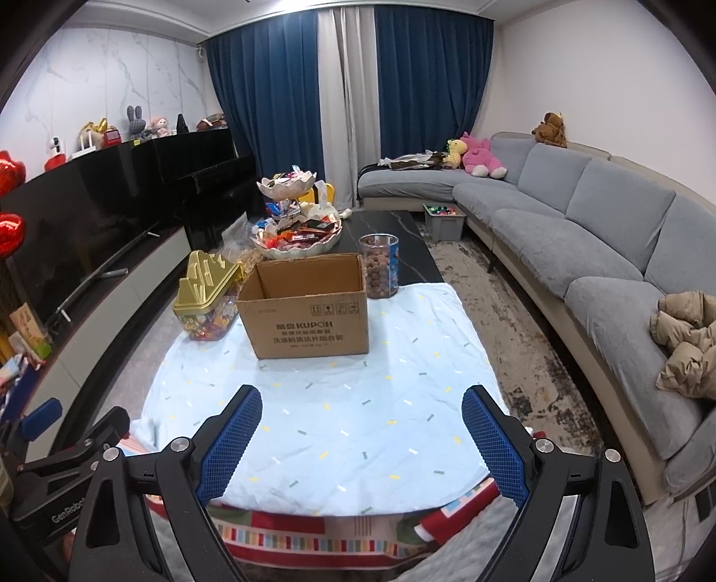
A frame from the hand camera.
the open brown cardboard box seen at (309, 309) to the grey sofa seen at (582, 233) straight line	55 in
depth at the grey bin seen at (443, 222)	72 in
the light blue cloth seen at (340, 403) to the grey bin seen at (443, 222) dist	67 in
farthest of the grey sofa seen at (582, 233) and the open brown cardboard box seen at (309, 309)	The grey sofa
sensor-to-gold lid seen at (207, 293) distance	22 in
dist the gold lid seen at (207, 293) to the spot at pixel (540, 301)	47 in
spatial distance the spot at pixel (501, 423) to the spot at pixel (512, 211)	58 in
